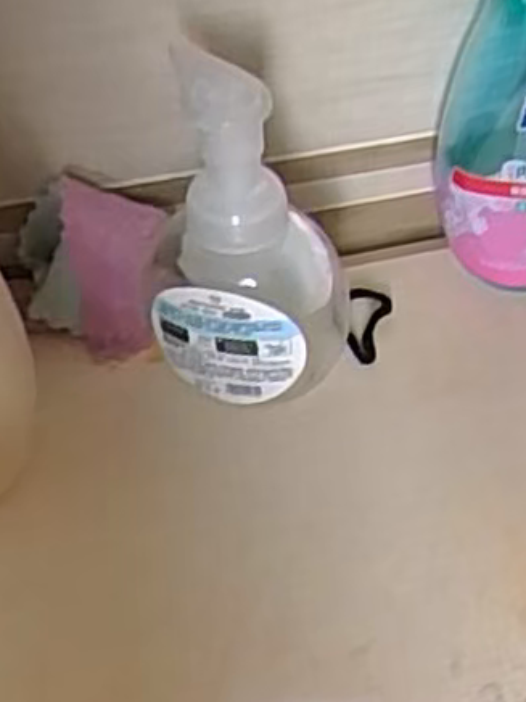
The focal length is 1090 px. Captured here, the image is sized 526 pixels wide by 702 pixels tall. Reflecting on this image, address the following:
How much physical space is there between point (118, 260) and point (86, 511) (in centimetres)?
12.1

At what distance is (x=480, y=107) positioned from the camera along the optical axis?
0.55 m

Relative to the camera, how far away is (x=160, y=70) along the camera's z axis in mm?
512

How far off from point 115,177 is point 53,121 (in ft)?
0.14

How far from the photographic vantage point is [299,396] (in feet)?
1.72

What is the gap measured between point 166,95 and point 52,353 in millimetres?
141

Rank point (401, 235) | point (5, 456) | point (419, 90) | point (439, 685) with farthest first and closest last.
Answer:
point (401, 235), point (419, 90), point (5, 456), point (439, 685)

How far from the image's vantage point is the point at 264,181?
0.45 m

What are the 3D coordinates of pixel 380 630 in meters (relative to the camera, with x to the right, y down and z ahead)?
(0.048, 0.113, 0.444)

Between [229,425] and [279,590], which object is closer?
[279,590]

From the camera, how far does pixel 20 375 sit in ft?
1.51

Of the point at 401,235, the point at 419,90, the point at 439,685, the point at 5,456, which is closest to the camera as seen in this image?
the point at 439,685

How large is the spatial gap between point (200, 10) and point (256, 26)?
0.03 metres

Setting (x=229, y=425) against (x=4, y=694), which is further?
(x=229, y=425)

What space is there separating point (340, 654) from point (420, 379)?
15.1 centimetres

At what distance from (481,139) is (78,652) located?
1.054ft

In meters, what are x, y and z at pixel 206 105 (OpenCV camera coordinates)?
(-0.021, -0.093, 0.416)

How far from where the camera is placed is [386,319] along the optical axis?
55.6cm

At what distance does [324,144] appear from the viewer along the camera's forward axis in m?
0.56

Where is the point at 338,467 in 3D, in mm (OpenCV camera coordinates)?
(35, 53, 499)

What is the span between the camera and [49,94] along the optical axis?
51.4 cm

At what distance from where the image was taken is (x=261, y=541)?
47.2 centimetres

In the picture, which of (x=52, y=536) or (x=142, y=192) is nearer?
(x=52, y=536)
